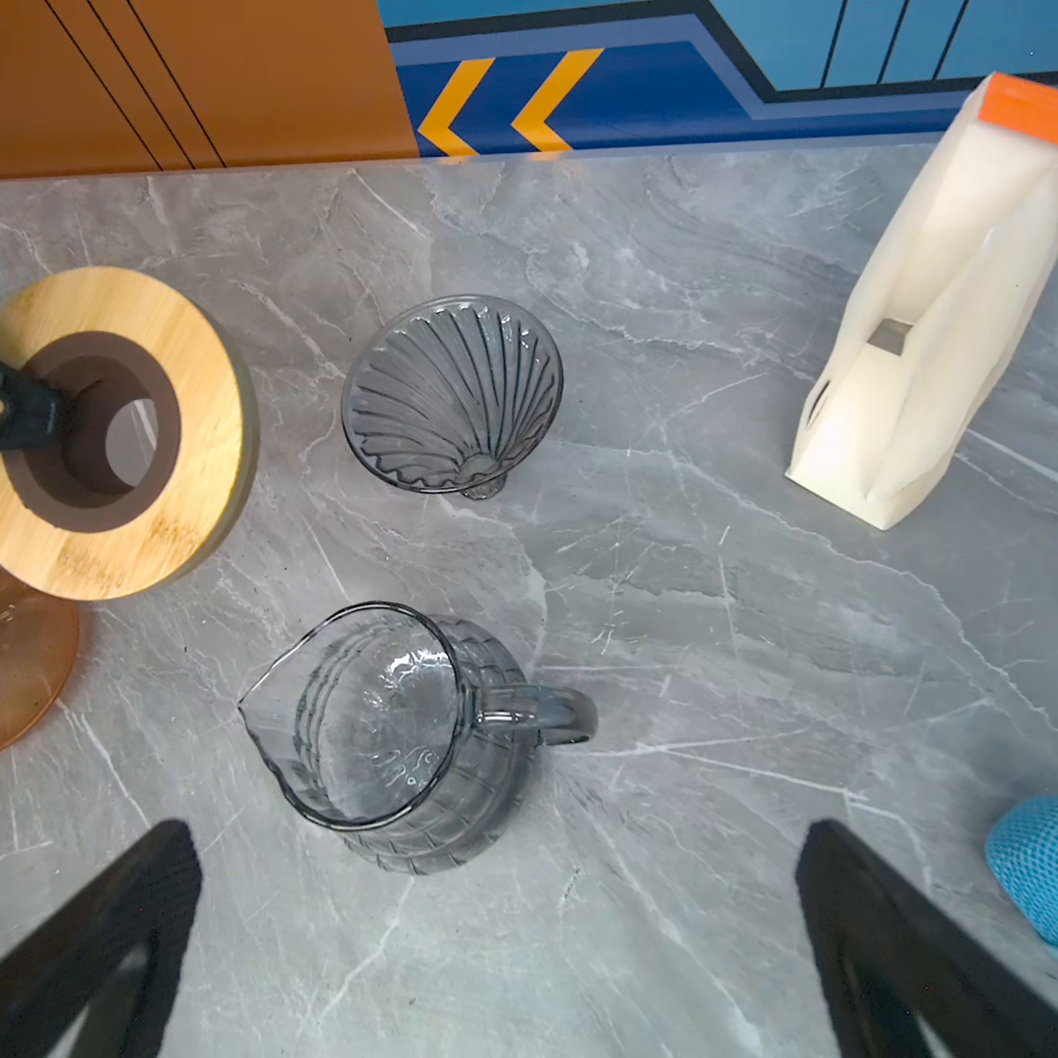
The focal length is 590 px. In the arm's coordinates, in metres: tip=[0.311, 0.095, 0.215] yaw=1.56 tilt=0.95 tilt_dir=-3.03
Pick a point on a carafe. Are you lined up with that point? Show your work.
Carafe: pixel (386, 724)
Spot straight below the gripper: (578, 841)
Gap right in the picture ~ -0.096 m
Gap up in the picture ~ 0.051 m
Picture right, in the arm's axes = (cos(yaw), sin(yaw)) = (cos(1.56), sin(1.56)) = (0.011, 1.000)
Picture up, in the arm's axes = (-sin(yaw), cos(yaw)) = (-1.000, 0.011)
Move = gap right * picture right + gap up * picture up = -0.096 * (0.011, 1.000) + 0.051 * (-1.000, 0.011) = (-0.052, -0.095) m
Target = tip + move = (0.311, 0.095) + (-0.052, -0.095) = (0.259, 0.000) m
Length of the move = sqrt((-0.052)**2 + (-0.095)**2) = 0.108 m
Lined up (within 0.02 m)? 0.108 >= 0.02, so no
